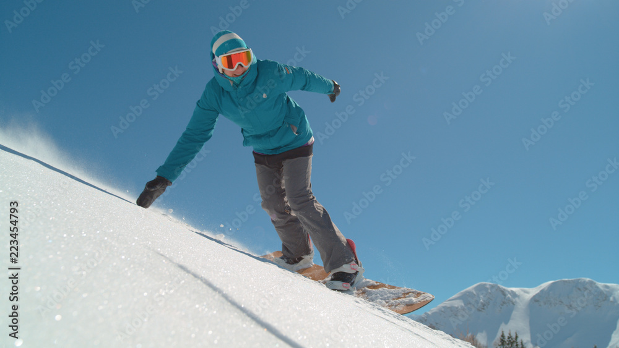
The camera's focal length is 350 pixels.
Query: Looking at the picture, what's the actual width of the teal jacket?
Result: Maybe 0.6 m.
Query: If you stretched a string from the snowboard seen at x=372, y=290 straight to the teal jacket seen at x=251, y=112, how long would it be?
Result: Roughly 1.3 m in a straight line.
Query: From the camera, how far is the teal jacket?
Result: It's 2.0 m away.
